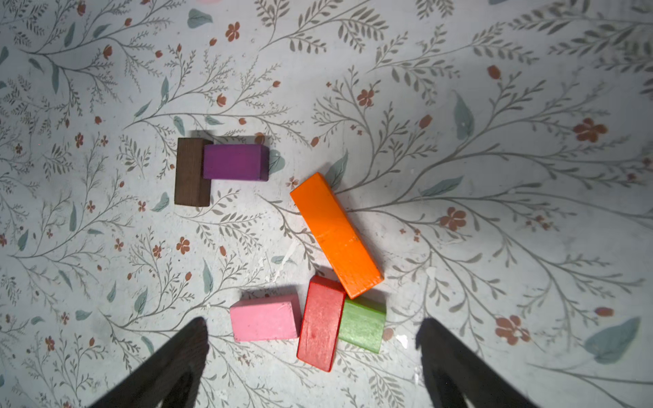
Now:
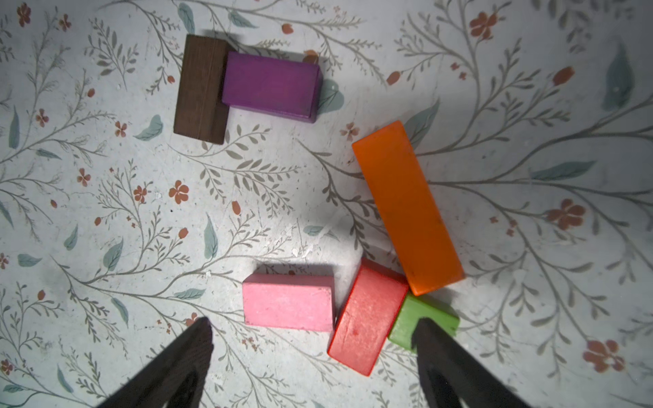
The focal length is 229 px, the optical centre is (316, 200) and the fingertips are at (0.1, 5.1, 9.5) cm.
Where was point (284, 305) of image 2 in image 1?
[260, 321]
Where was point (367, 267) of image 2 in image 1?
[314, 282]
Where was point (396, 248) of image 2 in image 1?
[331, 263]
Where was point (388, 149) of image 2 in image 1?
[313, 192]
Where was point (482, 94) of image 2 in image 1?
[375, 142]
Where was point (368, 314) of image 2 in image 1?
[320, 319]
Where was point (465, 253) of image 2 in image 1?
[387, 260]
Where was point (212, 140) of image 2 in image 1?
[201, 205]
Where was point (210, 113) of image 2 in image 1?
[197, 187]
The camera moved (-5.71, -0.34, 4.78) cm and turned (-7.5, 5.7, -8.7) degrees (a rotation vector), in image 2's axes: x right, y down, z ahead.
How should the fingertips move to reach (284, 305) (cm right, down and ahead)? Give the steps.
In image 1: (260, 321)
Lens distortion: small
Without the rotation = (260, 321) rotated by (7.5, -5.7, 8.7) degrees = (224, 277)
Parallax in x = 224 - 284 = -60 px
Pixels from centre = 224 - 316 = -92 px
Depth = (focal length * move right - pixels from centre * move ahead) / parallax = (229 * (-5.71) - (-92) * 4.78) / (-60) = (-1307.59 - (-439.76)) / (-60) = -867.83 / (-60) = 14.5 cm
Right of the camera ~ -2.0 cm
Down from the camera ~ 6.2 cm
Offset = (right, down, depth) - fingertips = (-2.0, 6.2, 14.5) - (0.1, 5.1, 9.5) = (-2.1, 1.1, 5.0) cm
Would the fingertips close on that exact spot? no
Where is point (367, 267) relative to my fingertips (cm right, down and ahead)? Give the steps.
In image 1: (314, 282)
Lens distortion: small
Without the rotation = (314, 282) rotated by (7.5, -5.7, 8.7) degrees = (282, 247)
Parallax in x = 282 - 367 = -85 px
Pixels from centre = 282 - 316 = -34 px
Depth = (focal length * move right - pixels from centre * move ahead) / parallax = (229 * (-5.71) - (-34) * 4.78) / (-85) = (-1307.59 - (-162.52)) / (-85) = -1145.07 / (-85) = 13.5 cm
Right of the camera ~ 3.0 cm
Down from the camera ~ 3.7 cm
Offset = (right, down, depth) - fingertips = (3.0, 3.7, 13.5) - (0.1, 5.1, 9.5) = (2.9, -1.4, 4.0) cm
Would the fingertips close on that exact spot? no
